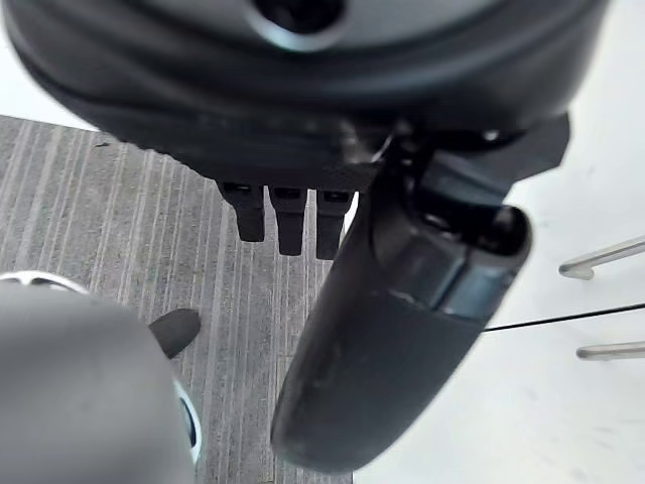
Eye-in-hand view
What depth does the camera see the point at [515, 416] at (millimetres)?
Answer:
about 270 millimetres
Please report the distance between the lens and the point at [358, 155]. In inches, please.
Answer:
about 2.4 inches
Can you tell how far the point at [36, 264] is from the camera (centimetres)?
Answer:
about 51.1 centimetres
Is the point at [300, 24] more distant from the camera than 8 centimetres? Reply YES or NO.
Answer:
NO
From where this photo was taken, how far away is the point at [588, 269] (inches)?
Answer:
about 8.4 inches
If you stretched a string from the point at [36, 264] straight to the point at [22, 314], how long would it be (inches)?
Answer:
about 21.6 inches
